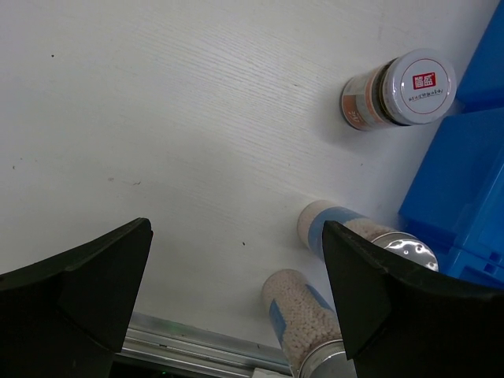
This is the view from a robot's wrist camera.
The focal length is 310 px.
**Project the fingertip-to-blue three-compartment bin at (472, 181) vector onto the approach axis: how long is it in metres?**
0.104 meters.

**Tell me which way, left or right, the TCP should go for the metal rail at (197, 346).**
Left.

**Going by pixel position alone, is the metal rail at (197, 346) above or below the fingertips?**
Below.

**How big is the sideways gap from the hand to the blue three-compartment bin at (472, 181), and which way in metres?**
Right: 0.211 meters.

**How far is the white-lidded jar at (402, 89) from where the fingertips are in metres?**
0.194 meters.

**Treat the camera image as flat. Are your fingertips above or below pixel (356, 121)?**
Below.

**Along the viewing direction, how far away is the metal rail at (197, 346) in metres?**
0.358 meters.

